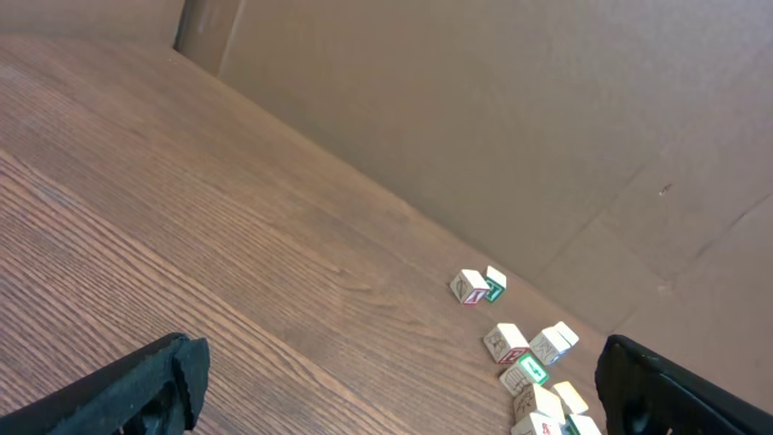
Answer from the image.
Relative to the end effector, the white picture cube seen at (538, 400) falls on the right.
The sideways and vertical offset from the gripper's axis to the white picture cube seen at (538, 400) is 134 mm right and 226 mm down.
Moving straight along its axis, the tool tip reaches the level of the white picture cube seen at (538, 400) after 170 mm.
